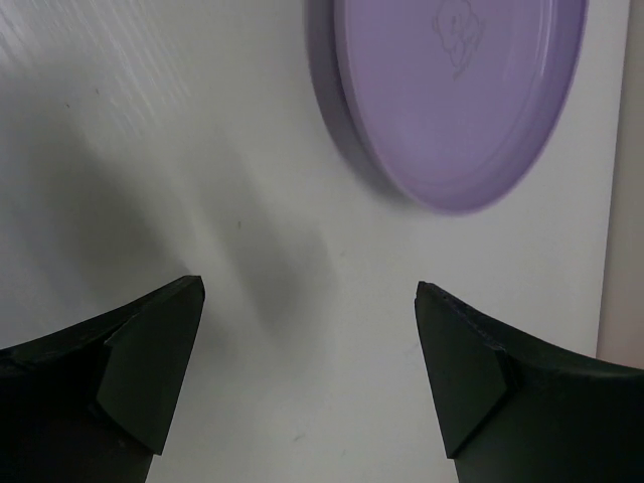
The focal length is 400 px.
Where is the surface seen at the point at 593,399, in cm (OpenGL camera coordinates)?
(3.6, -2.0, -5.1)

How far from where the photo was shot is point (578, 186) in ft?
1.255

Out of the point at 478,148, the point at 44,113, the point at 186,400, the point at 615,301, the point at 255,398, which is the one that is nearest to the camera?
the point at 44,113

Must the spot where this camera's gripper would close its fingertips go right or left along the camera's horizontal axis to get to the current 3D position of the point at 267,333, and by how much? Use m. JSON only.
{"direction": "left", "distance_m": 0.021}

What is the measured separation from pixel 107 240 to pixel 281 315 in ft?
0.292

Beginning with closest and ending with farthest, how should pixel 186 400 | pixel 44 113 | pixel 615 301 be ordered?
pixel 44 113 < pixel 186 400 < pixel 615 301

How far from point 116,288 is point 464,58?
8.77 inches

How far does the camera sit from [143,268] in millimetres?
151

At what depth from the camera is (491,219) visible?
30.1 centimetres

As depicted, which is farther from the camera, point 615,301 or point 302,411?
point 615,301

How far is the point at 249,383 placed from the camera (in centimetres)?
19.8

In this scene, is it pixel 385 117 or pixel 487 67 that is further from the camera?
pixel 487 67

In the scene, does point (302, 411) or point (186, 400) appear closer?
point (186, 400)

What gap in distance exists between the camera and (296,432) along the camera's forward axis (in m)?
0.229

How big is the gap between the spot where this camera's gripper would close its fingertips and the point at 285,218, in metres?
0.048

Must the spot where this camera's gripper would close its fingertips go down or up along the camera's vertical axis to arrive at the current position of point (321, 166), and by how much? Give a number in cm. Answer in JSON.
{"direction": "up", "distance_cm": 5.5}

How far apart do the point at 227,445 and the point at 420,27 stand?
0.239m

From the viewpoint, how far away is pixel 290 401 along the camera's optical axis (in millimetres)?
220

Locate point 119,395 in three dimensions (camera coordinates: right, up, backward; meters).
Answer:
(-0.047, -0.035, -0.091)

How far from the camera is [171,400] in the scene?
0.405ft

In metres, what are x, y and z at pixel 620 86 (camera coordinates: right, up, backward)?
(0.291, 0.155, -0.381)

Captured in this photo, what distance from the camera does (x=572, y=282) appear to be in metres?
0.440

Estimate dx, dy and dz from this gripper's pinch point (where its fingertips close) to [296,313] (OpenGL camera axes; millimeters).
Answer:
(-7, -19, -56)

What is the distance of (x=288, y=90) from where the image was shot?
0.558 ft

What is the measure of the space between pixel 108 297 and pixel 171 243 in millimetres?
30

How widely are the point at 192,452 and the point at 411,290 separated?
0.157 m

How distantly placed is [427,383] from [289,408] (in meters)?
0.130
